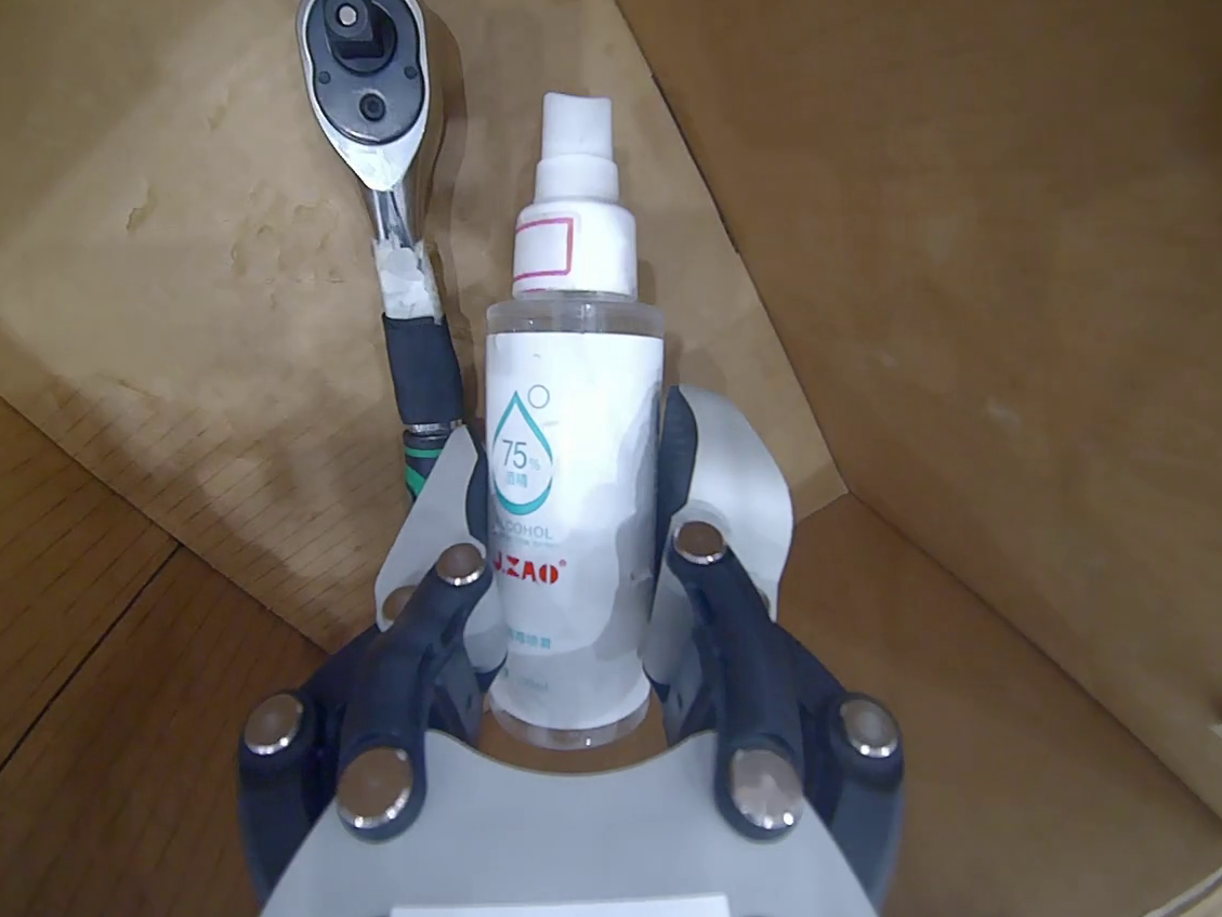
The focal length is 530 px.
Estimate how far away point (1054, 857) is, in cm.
10.9
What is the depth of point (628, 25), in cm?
14.9
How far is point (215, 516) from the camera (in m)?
0.180
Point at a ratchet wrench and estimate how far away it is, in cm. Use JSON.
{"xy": [366, 80], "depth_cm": 12.0}
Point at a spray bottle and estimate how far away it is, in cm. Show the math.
Position in the image: (573, 357)
Endpoints: (575, 95), (575, 741)
Span in the image = 741 - 95 = 646 px
True span: about 14.2 cm
Depth = focal length * true span / span in the image = 530 * 14.2 / 646 = 11.7 cm
